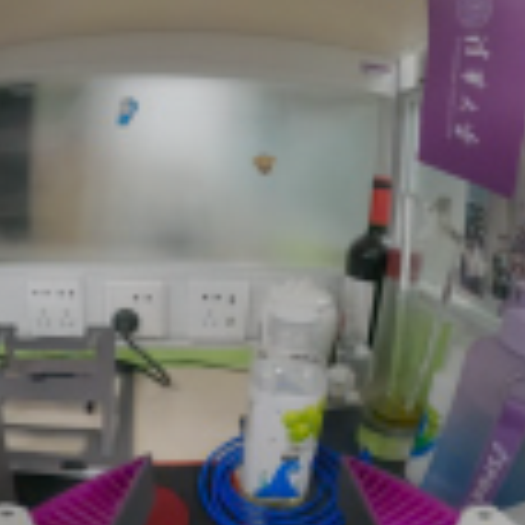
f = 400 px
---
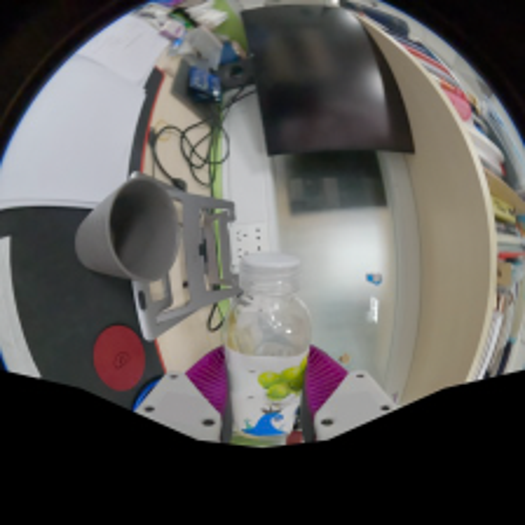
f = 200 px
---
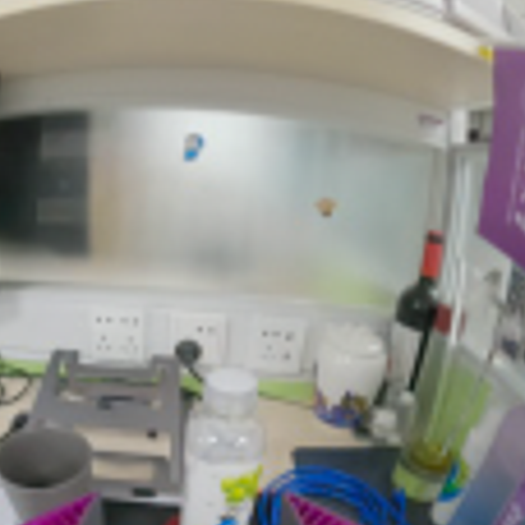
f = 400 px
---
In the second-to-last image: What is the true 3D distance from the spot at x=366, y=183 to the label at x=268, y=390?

They're about 45.0 centimeters apart.

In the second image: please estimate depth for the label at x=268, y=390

Maybe 9.7 centimeters.

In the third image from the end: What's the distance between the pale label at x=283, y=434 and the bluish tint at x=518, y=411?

My estimate is 16.7 centimeters.

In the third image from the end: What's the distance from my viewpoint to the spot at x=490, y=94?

Looks like 23.9 centimeters.

